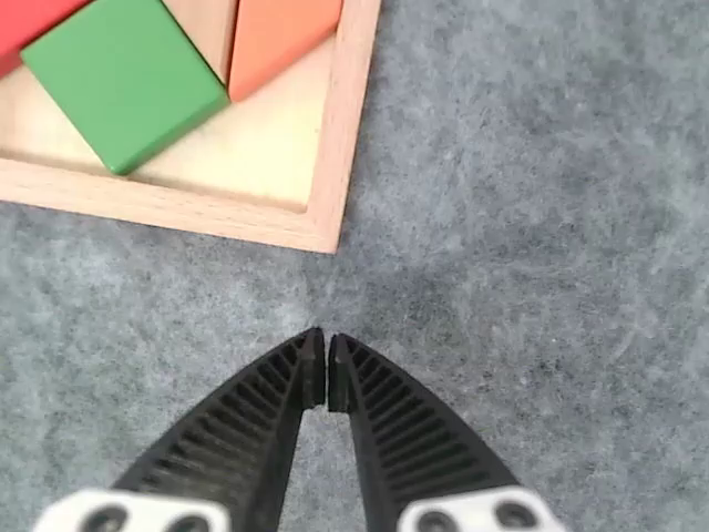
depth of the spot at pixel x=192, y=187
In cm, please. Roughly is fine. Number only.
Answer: 14
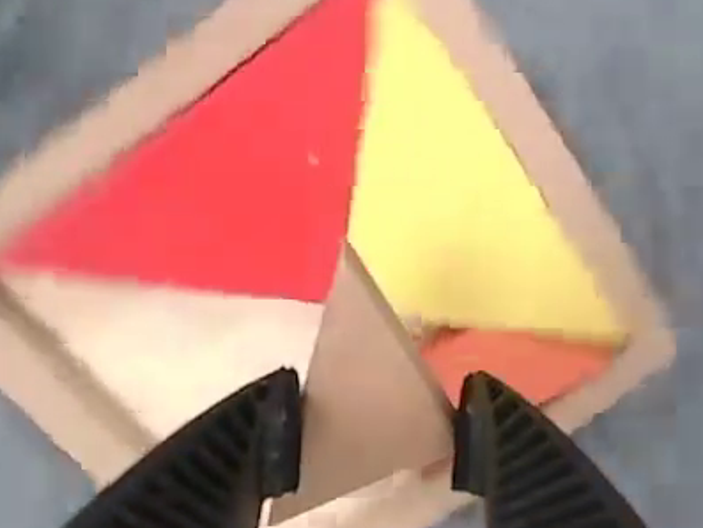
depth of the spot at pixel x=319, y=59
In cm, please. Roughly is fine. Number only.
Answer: 16
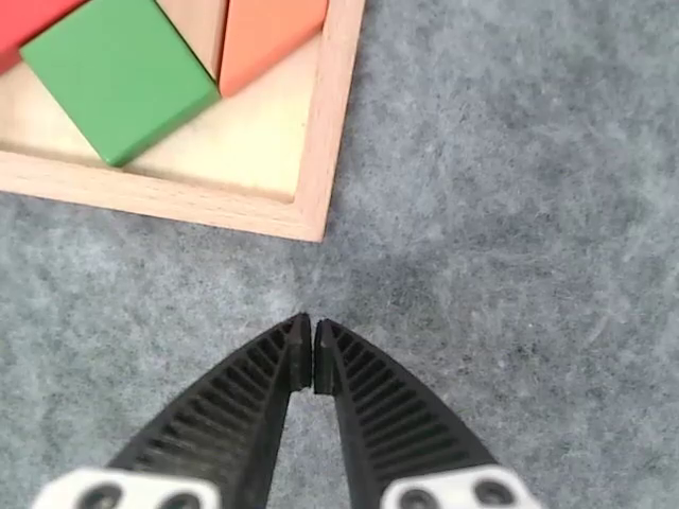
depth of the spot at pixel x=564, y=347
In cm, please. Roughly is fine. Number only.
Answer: 16
